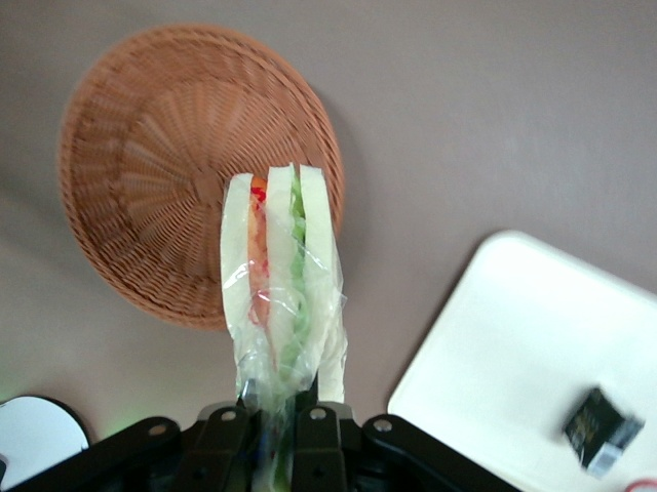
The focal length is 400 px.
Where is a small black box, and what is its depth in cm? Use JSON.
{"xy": [605, 428], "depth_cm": 40.3}
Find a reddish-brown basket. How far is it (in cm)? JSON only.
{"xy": [155, 174], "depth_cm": 43.1}
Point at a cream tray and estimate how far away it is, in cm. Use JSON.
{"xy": [513, 350], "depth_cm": 43.6}
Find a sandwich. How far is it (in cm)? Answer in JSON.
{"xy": [279, 278], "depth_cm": 14.8}
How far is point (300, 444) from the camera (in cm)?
10.0
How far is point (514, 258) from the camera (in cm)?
41.1
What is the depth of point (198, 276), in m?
0.45
